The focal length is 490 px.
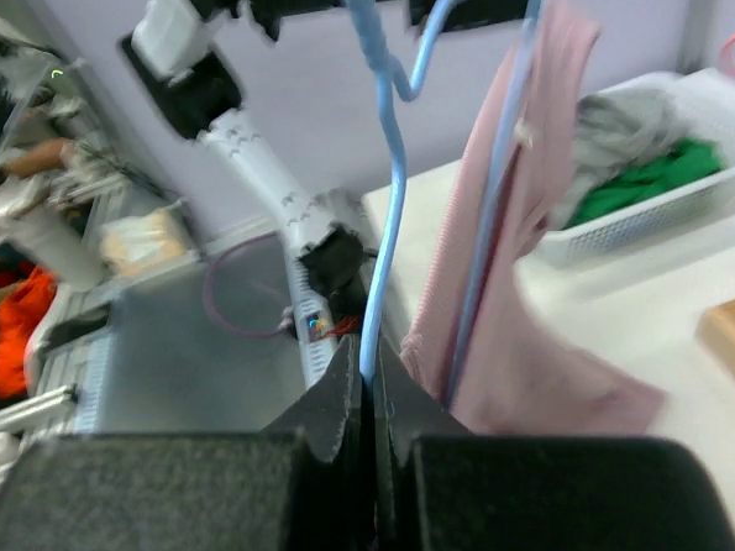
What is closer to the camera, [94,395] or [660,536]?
[660,536]

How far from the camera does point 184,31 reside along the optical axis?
437mm

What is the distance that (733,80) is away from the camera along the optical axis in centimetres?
85.8

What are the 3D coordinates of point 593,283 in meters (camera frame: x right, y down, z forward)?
(0.309, 0.011, 0.653)

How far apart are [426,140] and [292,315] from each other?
43.1 cm

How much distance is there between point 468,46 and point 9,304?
1131 millimetres

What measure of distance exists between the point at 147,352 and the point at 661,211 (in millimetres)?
793

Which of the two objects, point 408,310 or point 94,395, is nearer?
point 408,310

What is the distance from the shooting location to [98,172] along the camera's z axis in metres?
1.279

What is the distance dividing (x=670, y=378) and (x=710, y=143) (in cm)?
36.0

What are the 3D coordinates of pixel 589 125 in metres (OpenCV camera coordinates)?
(0.297, -0.200, 0.639)

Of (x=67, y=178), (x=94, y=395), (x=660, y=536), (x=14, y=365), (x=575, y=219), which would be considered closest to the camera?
(x=660, y=536)

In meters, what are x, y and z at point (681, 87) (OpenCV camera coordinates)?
(0.481, -0.289, 0.729)

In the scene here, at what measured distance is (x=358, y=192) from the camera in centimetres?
97.6

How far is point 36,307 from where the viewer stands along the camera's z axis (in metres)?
1.097

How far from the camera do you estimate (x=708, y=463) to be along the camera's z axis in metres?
0.471

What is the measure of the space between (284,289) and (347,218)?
0.591 feet

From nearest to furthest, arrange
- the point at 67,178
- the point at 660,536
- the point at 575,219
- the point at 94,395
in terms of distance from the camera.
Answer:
1. the point at 660,536
2. the point at 575,219
3. the point at 94,395
4. the point at 67,178

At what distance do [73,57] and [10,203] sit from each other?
12.67 inches

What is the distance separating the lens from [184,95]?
1.793 feet

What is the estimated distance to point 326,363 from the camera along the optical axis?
685 millimetres

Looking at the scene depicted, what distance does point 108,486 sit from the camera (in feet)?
0.104

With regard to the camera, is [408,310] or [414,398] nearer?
[414,398]
